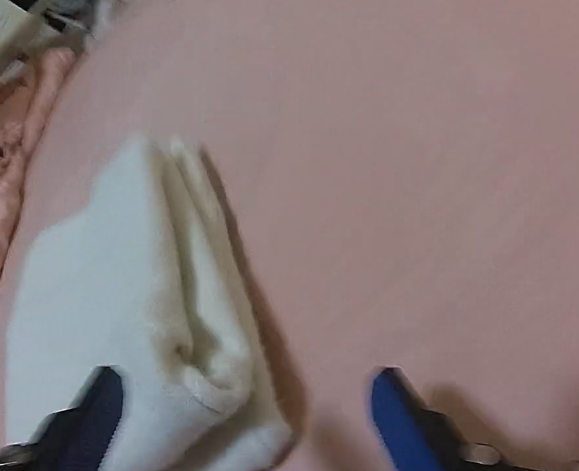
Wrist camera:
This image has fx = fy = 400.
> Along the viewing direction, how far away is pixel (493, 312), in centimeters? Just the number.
13.9
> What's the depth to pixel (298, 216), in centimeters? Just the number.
22.6
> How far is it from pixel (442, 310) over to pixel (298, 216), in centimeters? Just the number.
10.1
